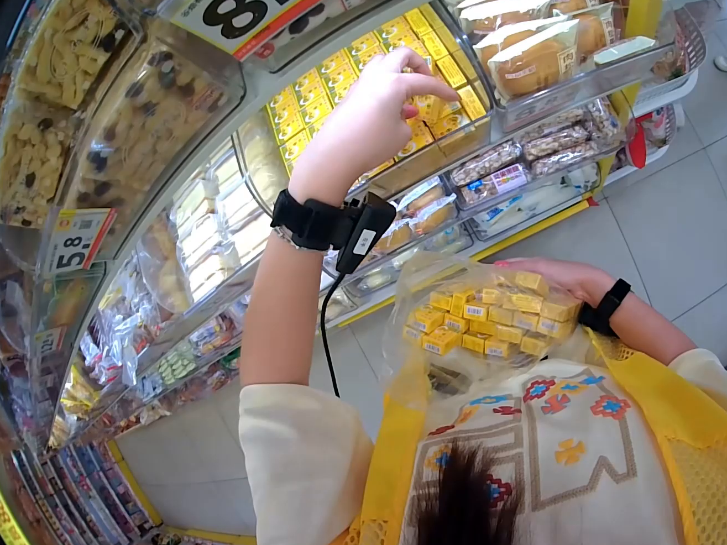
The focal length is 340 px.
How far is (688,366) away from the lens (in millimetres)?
222

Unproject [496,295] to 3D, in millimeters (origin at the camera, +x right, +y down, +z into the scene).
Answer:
(142, 25, 346)

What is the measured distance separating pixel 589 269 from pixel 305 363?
33.6 cm

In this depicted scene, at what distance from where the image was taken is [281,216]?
0.250m

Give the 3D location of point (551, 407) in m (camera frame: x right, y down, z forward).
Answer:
(0.149, 0.114, 0.232)

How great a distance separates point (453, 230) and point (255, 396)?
0.575 metres

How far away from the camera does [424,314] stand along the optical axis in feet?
1.190

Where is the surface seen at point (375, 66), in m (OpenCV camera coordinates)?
(0.001, -0.175, 0.254)

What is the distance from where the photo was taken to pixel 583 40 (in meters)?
0.257

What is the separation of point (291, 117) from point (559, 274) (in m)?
0.383

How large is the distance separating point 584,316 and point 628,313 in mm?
80

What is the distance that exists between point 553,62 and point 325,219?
238 mm

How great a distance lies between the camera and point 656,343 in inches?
10.66

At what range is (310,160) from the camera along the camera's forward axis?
0.242m

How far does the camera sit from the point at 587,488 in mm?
148

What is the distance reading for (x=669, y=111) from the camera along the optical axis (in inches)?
22.61

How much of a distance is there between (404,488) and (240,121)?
0.280 metres

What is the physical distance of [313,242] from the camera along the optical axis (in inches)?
10.21
